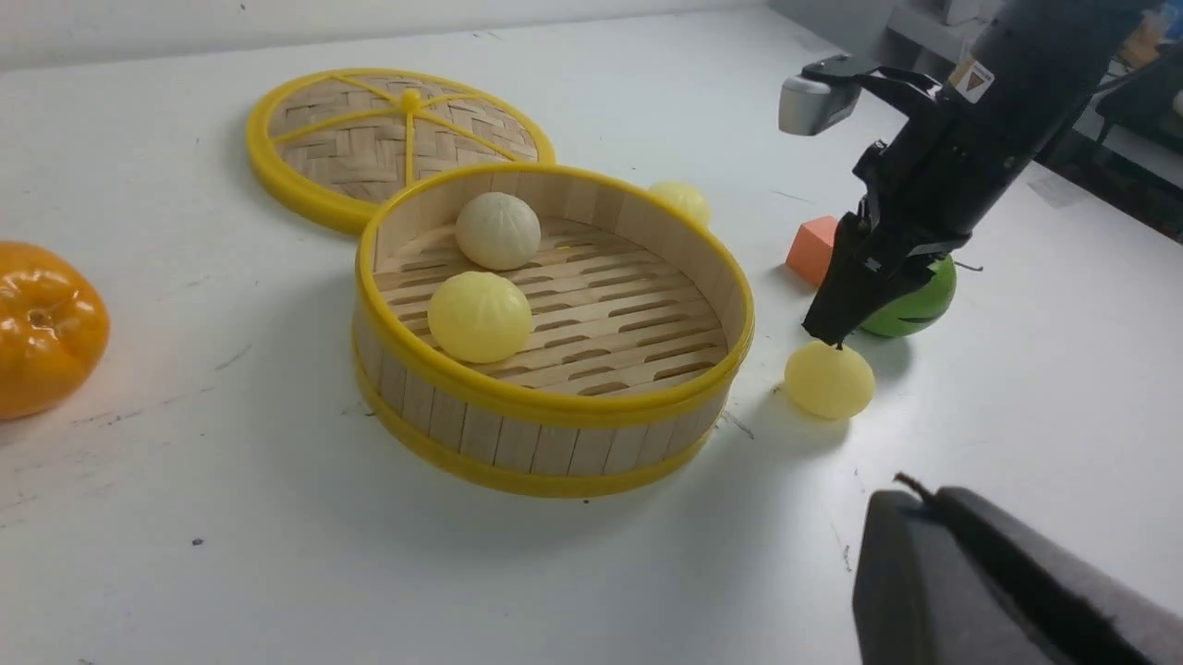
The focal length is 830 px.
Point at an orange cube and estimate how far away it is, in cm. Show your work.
Location: (812, 249)
Opposite edges: (801, 278), (822, 217)
Apparent span = √((822 - 801)² + (278 - 217)²) = 65 px
Real span ≈ 4.8 cm
Depth = focal length · real span / apparent span = 830 · 4.8 / 65 = 61.3 cm
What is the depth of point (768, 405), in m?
0.53
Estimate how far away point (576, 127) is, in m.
0.78
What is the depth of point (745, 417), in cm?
51.7
